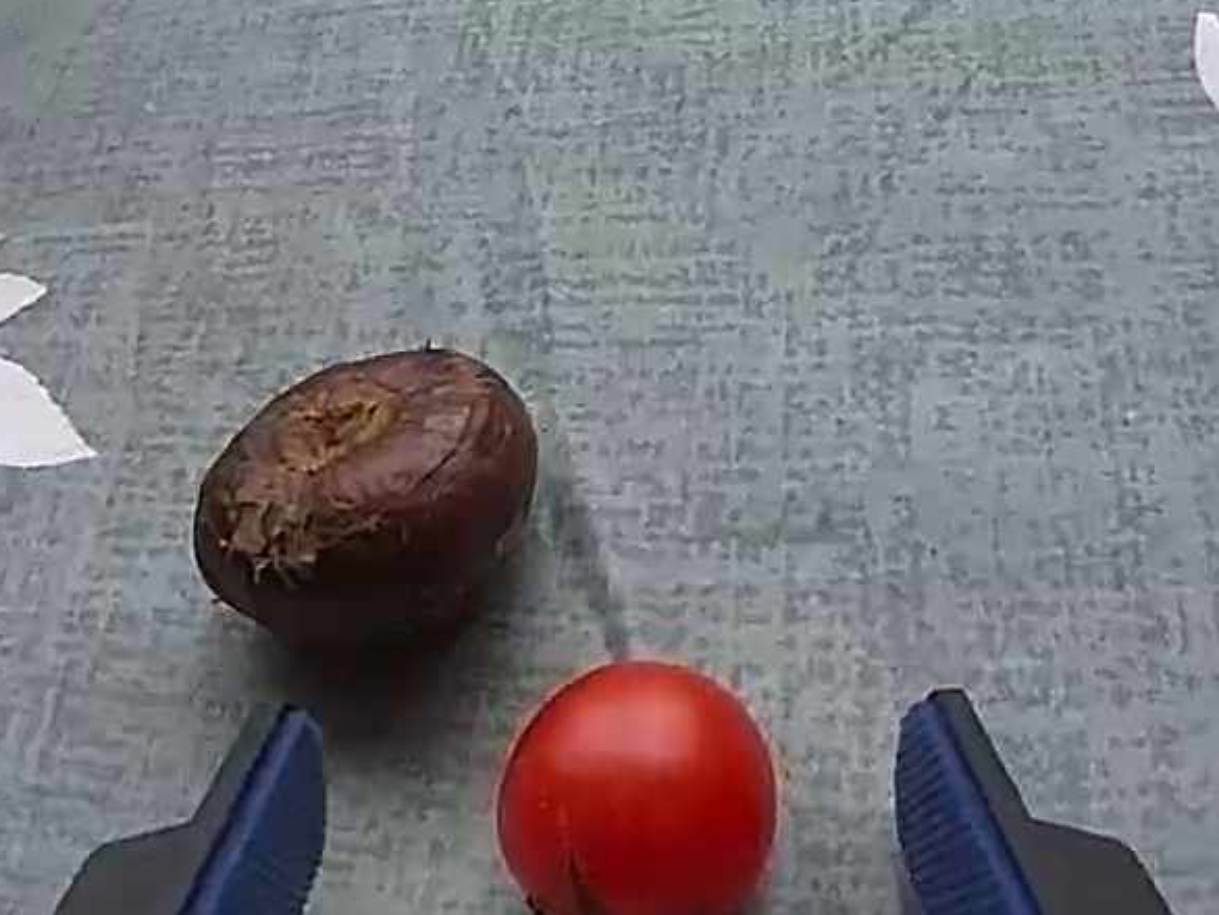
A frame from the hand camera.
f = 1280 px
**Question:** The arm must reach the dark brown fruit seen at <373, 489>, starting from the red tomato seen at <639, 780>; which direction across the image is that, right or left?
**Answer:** Left.

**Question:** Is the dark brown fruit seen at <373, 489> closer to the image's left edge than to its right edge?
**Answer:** Yes.

